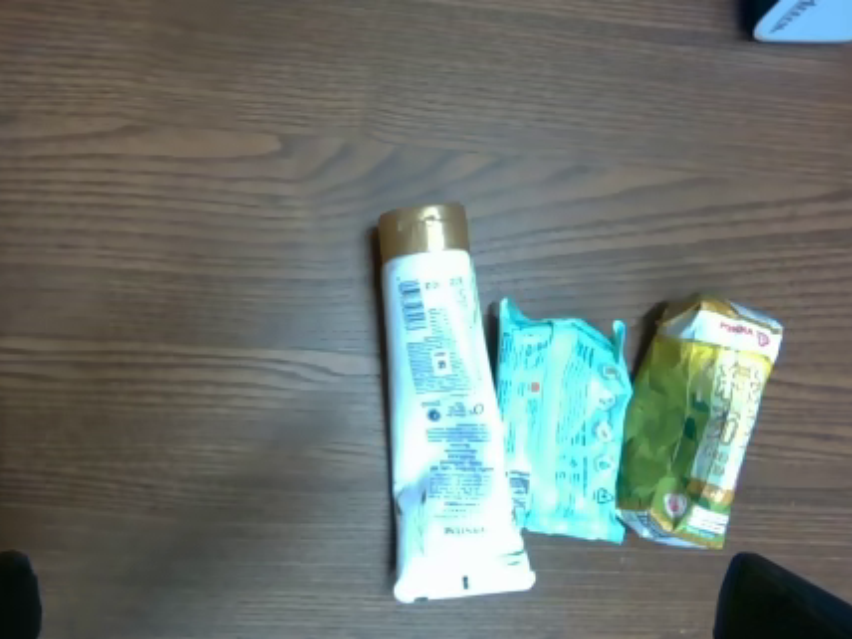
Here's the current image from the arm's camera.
The lateral offset of the gold cap at <419, 229> from the gripper fingertips is 1.1 in right.
The side of the gripper that the barcode label at <411, 289> is on is the right.
To bring the tool in line with the packet at <715, 345>, nudge it right.
The white tube at <458, 544> sits 10.1 in from the gripper's fingertips.
